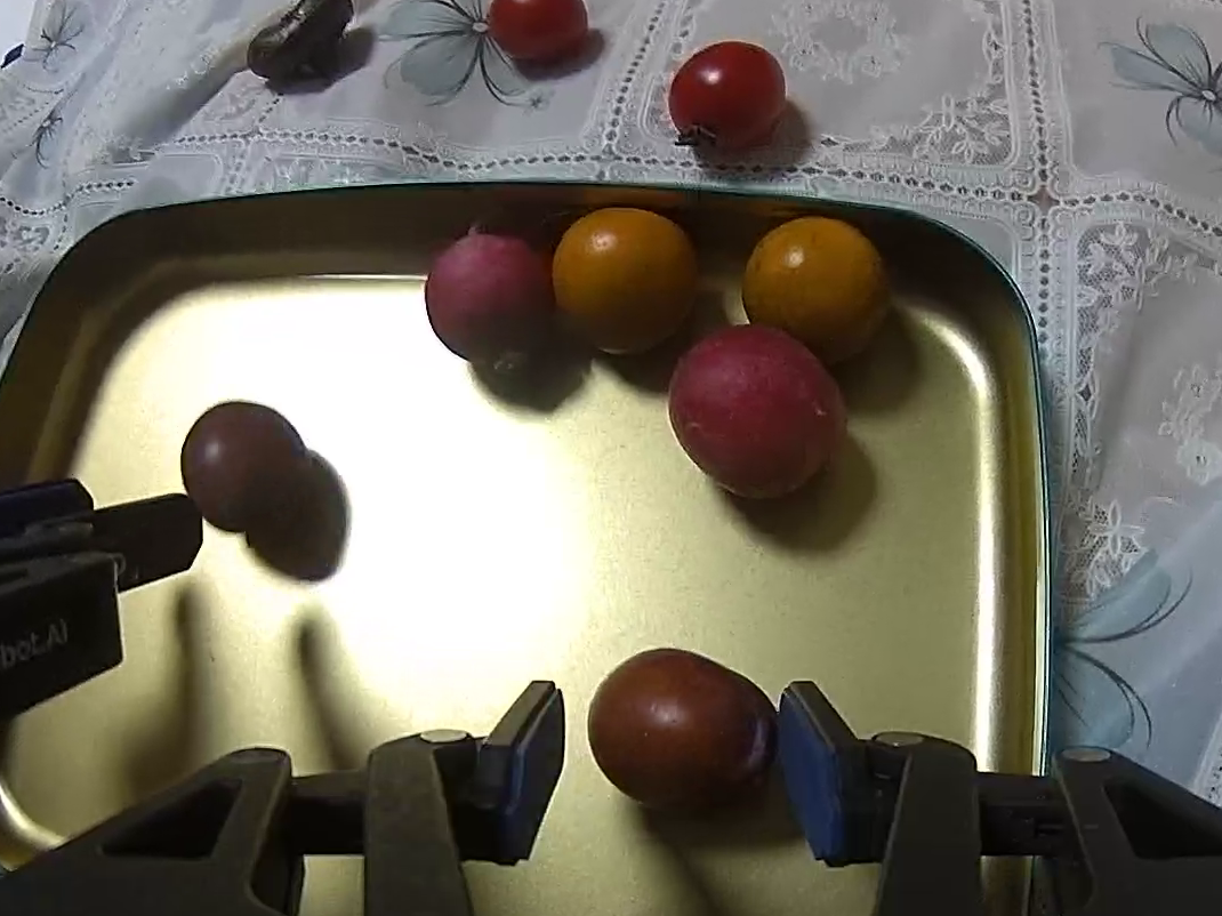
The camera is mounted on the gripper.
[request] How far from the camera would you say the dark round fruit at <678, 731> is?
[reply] About 0.148 meters
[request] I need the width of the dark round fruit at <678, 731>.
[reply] About 0.035 meters
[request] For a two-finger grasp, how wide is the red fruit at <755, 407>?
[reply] About 0.037 meters
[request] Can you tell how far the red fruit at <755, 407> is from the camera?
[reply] About 0.191 meters
